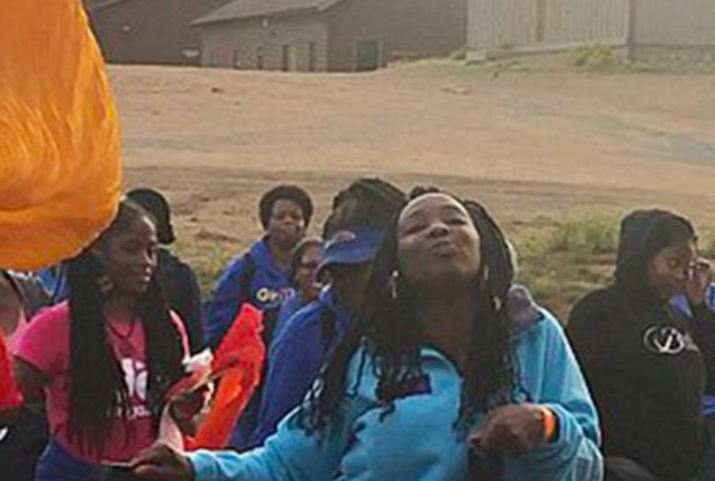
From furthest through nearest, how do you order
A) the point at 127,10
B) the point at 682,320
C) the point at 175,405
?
the point at 127,10 > the point at 682,320 > the point at 175,405

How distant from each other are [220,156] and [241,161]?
1.91 feet

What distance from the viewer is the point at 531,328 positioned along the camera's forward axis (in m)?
4.72

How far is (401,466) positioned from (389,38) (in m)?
59.3

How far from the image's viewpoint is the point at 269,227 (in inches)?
403

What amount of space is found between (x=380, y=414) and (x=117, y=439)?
1.90 meters

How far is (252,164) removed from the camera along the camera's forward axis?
30.9 meters

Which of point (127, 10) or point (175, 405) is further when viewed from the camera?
point (127, 10)

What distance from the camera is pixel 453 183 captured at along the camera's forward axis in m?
28.9

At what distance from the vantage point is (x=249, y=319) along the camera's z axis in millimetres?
6584

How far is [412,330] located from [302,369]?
1950 millimetres

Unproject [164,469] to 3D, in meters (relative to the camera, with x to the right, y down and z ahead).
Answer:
(-0.40, 0.48, 4.56)

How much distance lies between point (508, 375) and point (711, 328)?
4280 mm

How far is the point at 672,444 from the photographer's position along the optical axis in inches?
285

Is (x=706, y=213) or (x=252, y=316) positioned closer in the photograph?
(x=252, y=316)

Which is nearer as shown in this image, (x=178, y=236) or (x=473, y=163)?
(x=178, y=236)

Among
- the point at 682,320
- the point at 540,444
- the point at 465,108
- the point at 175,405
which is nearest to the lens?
the point at 540,444

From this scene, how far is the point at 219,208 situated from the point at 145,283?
1935cm

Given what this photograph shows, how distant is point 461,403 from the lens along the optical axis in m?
4.56

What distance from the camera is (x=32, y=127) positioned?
137 inches

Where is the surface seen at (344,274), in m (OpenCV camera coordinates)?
(-0.04, 0.10, 6.59)

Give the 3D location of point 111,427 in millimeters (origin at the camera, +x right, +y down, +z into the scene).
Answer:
(-706, 537, 6293)

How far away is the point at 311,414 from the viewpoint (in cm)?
470
